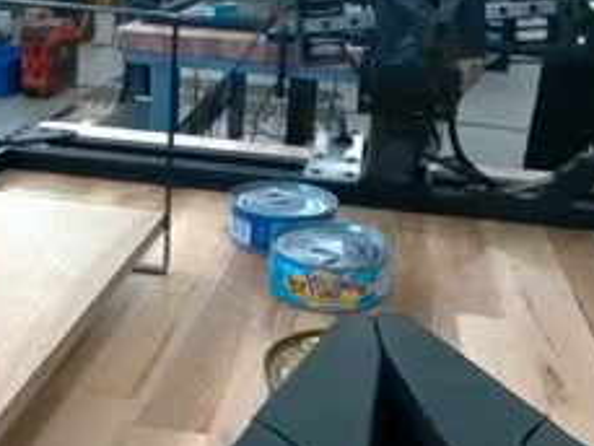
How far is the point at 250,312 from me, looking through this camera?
54.9 cm

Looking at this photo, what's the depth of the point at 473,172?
77.7 cm

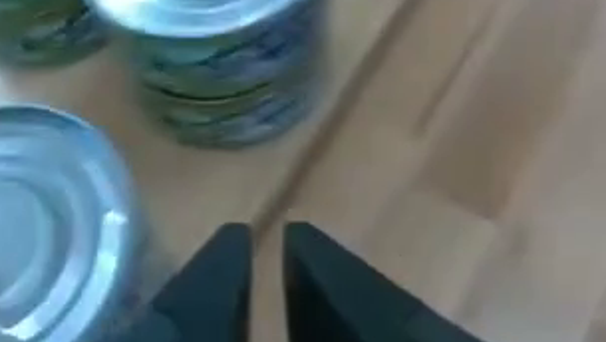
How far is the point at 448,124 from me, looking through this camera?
30.0 cm

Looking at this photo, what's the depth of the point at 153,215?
23.0 cm

